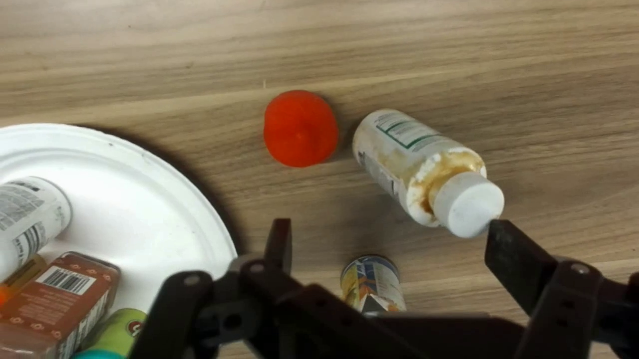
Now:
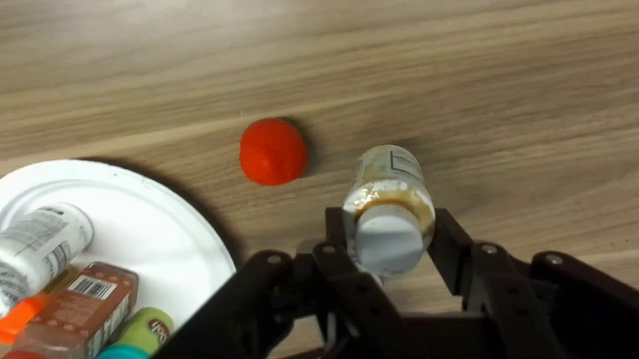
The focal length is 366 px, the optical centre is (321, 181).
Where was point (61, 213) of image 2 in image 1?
[36, 189]
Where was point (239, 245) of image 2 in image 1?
[245, 238]
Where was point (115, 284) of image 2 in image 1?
[93, 278]
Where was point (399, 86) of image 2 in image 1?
[440, 67]
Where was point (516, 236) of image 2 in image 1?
[541, 238]
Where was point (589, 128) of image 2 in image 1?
[625, 126]
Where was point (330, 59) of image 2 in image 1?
[370, 31]
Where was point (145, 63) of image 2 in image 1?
[159, 18]
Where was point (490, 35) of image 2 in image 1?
[539, 20]
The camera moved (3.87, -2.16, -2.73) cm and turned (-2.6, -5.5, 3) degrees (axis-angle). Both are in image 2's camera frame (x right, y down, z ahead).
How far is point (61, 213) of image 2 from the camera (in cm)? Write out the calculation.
Match in image 1: (36, 189)
Lens distortion: small
With the camera's turn undone = (36, 189) rotated by (2.6, 5.5, -3) degrees = (89, 185)
Shift in x = 89 − 61 = 28 px
Pixels from centre = 89 − 321 = -232 px
Depth = (focal length × move right − pixels from centre × move ahead) ÷ shift = (366 × 3.87 − (-232) × (-2.73)) ÷ 28 = (1416.42 − 633.36) ÷ 28 = 783.06 ÷ 28 = 28.0 cm
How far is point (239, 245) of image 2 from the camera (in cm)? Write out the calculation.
Match in image 1: (245, 238)
Lens distortion: small
With the camera's turn undone = (245, 238) rotated by (2.6, 5.5, -3) degrees = (284, 223)
Shift in x = 284 − 239 = 45 px
Pixels from centre = 284 − 321 = -37 px
Depth = (focal length × move right − pixels from centre × move ahead) ÷ shift = (366 × 3.87 − (-37) × (-2.73)) ÷ 45 = (1416.42 − 101.01) ÷ 45 = 1315.41 ÷ 45 = 29.2 cm
